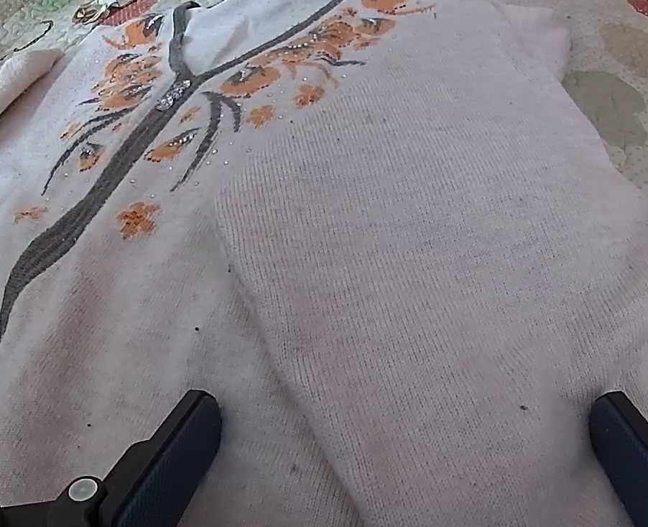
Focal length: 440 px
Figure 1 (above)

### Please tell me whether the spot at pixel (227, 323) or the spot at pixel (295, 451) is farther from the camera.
The spot at pixel (227, 323) lies farther out.

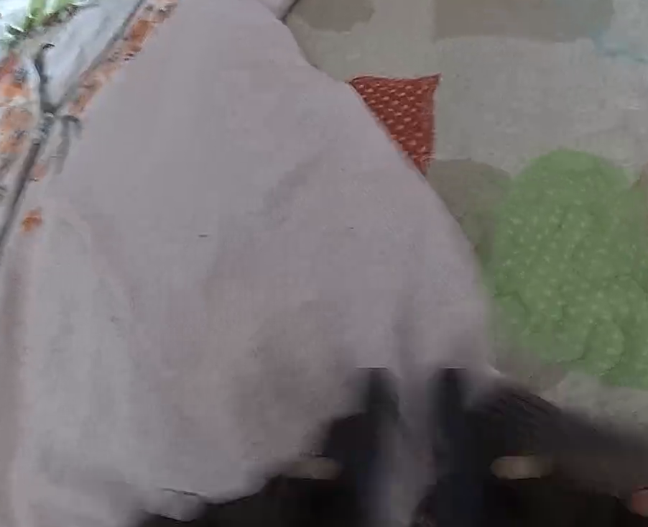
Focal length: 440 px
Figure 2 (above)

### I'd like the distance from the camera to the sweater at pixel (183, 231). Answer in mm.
Roughly 169 mm from the viewpoint.

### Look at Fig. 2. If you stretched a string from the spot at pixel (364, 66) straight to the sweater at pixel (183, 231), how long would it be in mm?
Looks like 117 mm.

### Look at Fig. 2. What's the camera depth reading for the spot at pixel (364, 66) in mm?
Maybe 202 mm.

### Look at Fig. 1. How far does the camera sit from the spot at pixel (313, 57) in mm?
Somewhere near 229 mm.

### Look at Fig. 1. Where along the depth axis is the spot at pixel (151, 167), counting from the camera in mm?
Looks like 190 mm.

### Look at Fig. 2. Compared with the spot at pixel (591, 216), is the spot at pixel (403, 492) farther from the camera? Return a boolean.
false

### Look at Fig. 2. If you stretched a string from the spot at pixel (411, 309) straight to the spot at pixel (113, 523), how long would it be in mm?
Approximately 131 mm.

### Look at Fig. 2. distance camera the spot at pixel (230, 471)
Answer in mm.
It's roughly 126 mm from the lens.

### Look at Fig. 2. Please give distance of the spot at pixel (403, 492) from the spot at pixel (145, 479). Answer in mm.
Around 88 mm, point to point.

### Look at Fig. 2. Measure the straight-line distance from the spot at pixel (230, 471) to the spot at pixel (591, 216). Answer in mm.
It's about 146 mm.

